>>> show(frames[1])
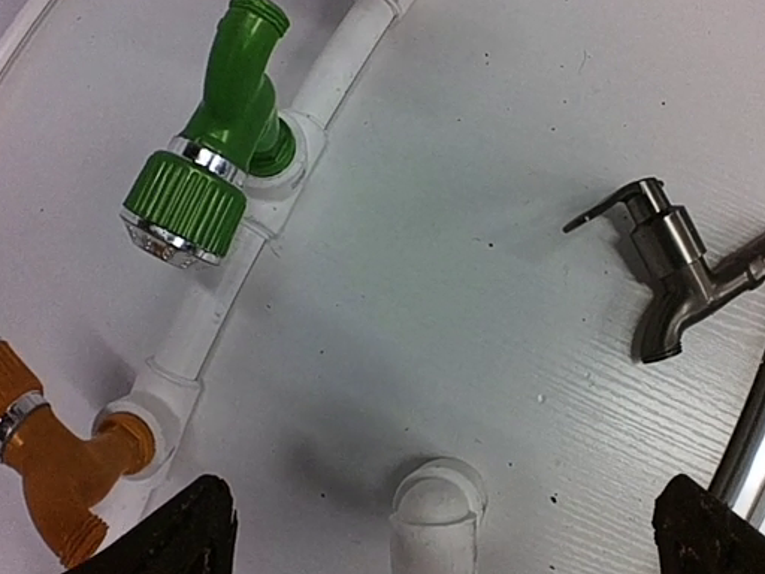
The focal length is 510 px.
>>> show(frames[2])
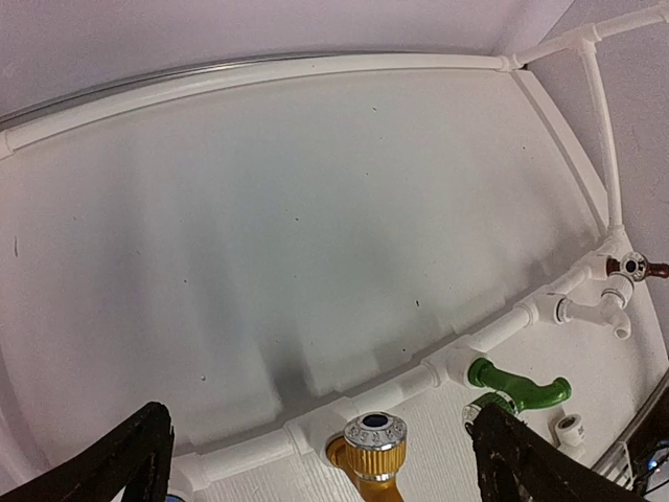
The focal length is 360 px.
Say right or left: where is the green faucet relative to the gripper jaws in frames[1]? left
